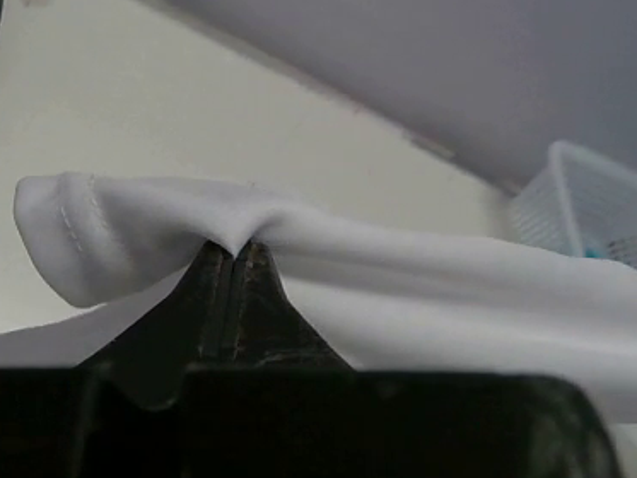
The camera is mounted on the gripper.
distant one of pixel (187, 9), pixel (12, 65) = pixel (187, 9)
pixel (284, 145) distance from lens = 67 cm
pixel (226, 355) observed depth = 9 cm
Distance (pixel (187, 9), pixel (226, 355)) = 67 cm
